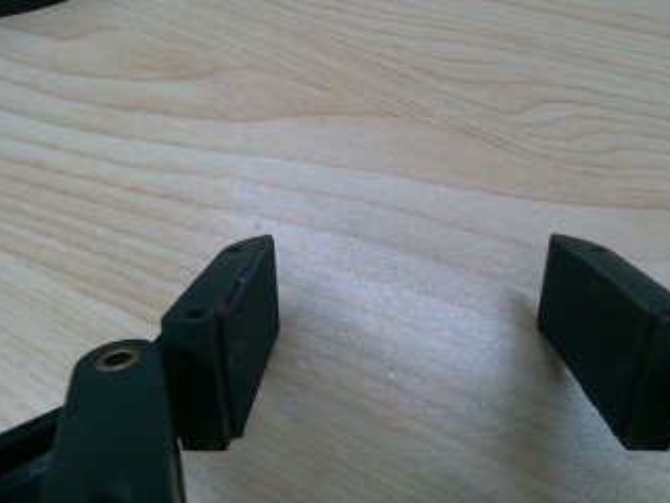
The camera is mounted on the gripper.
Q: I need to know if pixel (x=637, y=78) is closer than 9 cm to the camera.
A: no
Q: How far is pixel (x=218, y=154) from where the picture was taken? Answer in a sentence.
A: I'd estimate 13.5 cm.
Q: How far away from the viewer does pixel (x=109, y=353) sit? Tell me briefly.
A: About 6.4 cm.
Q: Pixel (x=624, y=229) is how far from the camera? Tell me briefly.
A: About 11.2 cm from the camera.
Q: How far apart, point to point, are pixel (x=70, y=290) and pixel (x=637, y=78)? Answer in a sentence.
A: That's roughly 17.5 cm.
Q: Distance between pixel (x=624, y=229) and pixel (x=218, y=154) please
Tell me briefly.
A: ~11.3 cm
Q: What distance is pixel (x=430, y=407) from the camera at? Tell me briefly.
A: Around 9.6 cm.
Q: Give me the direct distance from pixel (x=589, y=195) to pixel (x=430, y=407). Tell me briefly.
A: Estimated: 7.2 cm.
